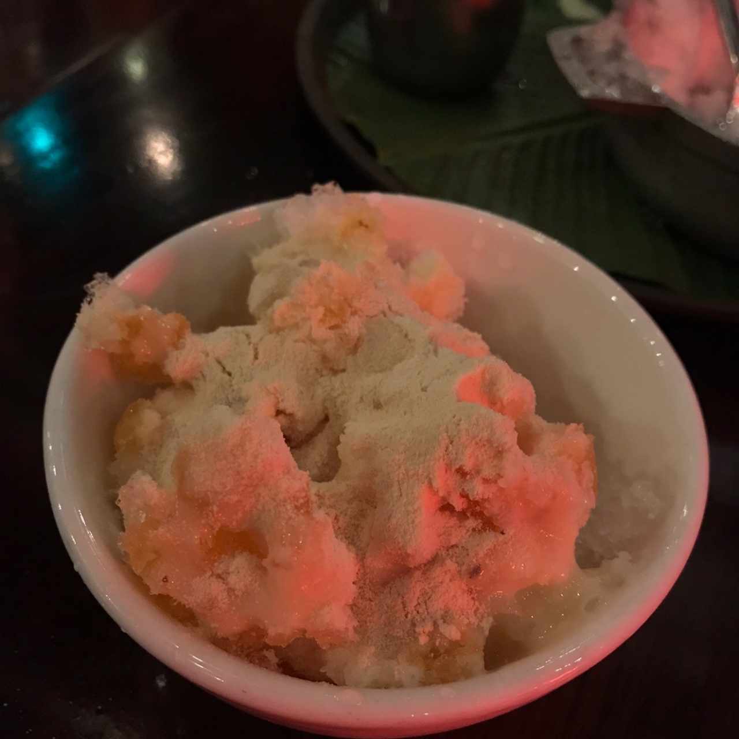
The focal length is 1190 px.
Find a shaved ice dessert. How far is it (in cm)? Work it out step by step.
Location: (346, 466)
Edges: (99, 277), (557, 629)
Span in the image = √((557 - 99)² + (629 - 277)²) = 578 px
Physical span ≈ 9.5 cm
Distance from the camera = focal length · physical span / span in the image = 1190 · 9.5 / 578 = 19.6 cm
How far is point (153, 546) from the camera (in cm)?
18.7
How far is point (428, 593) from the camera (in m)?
0.19
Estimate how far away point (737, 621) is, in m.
0.24
